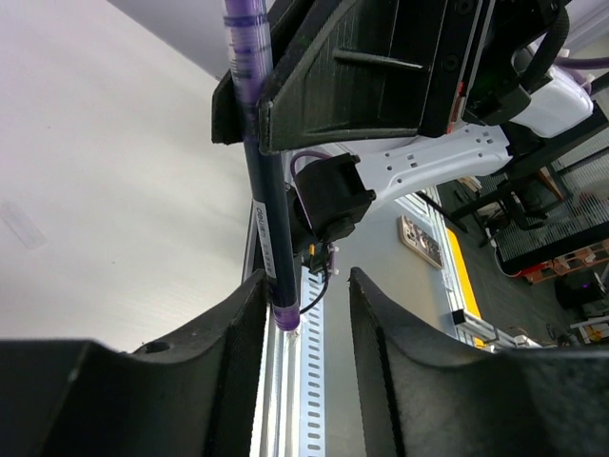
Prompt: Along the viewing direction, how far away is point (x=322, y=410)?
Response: Around 17.1 inches.

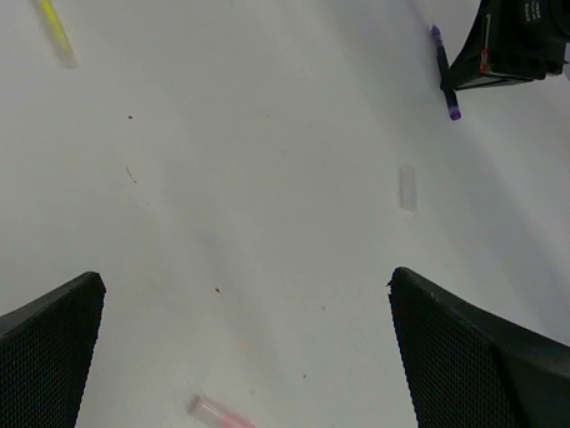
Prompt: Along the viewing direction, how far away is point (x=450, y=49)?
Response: Around 21.7 inches.

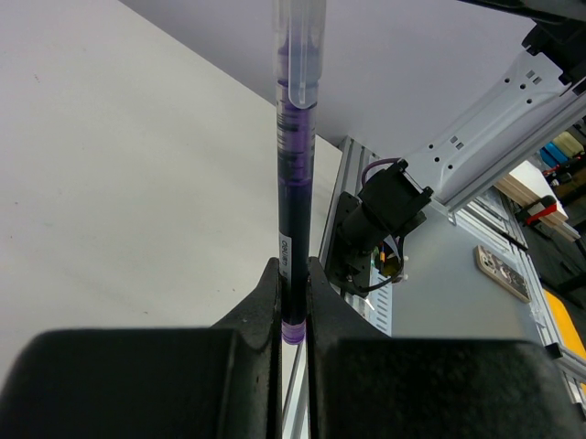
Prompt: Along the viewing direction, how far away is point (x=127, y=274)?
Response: Around 13.7 inches.

